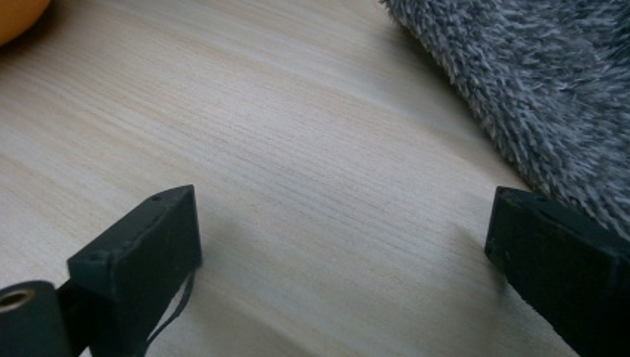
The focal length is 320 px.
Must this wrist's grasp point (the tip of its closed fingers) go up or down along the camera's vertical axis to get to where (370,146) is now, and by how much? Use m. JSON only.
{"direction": "up", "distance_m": 0.018}

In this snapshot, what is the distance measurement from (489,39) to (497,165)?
0.043m

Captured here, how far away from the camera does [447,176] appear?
11.2 cm

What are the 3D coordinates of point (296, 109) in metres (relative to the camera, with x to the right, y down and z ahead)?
(-0.007, -0.027, 0.126)

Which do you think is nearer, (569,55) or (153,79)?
(569,55)

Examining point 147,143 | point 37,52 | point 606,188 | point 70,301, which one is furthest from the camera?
point 37,52

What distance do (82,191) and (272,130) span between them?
68mm

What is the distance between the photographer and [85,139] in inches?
4.70

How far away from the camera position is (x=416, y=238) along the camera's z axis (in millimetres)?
101

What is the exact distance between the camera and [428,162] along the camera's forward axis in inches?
4.50

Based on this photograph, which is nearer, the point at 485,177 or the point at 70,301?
the point at 70,301

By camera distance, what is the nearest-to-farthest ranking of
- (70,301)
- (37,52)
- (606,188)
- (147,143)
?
(70,301), (606,188), (147,143), (37,52)

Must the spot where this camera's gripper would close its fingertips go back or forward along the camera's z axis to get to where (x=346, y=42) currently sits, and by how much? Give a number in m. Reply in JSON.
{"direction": "forward", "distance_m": 0.031}

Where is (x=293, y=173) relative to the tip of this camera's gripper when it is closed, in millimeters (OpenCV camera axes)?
(-16, -8, 0)

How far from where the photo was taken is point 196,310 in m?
0.092

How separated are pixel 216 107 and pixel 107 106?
4.3 cm

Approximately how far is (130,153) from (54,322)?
8.1 centimetres

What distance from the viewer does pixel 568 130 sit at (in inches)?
3.98

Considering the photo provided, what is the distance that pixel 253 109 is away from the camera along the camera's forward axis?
0.412 ft

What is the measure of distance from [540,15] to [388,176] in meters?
0.079

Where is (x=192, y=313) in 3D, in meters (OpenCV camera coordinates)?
(-0.035, 0.038, 0.091)

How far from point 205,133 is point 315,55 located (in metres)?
0.058

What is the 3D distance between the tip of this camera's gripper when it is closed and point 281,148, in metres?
0.028

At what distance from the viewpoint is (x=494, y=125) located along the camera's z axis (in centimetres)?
10.7

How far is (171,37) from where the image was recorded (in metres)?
0.145

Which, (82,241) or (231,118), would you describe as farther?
(231,118)

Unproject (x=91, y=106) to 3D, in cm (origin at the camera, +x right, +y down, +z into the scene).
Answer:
(-8.8, -2.8, 12.7)
